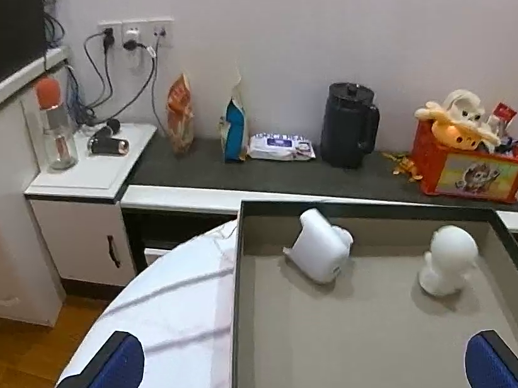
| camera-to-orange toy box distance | 1040 millimetres. |
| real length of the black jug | 247 millimetres. |
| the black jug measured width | 155 millimetres. |
